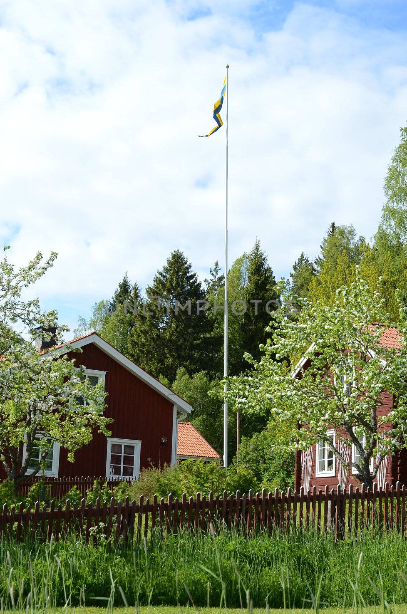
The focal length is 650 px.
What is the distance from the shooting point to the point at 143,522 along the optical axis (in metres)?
10.6

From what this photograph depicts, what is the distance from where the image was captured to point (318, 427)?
1517cm

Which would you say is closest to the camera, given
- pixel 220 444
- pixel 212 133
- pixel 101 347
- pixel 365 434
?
pixel 365 434

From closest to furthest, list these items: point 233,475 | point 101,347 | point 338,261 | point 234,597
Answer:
point 234,597 → point 233,475 → point 101,347 → point 338,261

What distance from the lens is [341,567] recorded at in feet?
22.6

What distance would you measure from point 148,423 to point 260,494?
16.2m

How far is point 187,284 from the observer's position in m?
56.3

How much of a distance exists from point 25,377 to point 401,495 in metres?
7.22

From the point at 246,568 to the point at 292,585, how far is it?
0.50 m

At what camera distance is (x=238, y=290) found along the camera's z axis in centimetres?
5567

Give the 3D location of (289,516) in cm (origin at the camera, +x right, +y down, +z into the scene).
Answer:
(125, 306, 948)

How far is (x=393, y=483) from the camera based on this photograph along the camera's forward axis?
20487 mm

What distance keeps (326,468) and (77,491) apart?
1396cm

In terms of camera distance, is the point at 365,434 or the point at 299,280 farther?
the point at 299,280

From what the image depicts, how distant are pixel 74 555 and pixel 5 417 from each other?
12740 millimetres

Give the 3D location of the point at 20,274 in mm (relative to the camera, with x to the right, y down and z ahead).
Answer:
(-3495, -616, 12361)

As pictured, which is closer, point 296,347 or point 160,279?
point 296,347

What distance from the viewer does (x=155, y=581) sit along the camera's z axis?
6.57 m

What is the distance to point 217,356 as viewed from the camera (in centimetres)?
5486

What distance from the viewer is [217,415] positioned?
159 feet

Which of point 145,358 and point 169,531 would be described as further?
point 145,358

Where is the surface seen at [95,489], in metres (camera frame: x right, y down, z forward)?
(-2.14, 3.60, 12.77)

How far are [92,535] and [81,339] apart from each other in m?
16.9
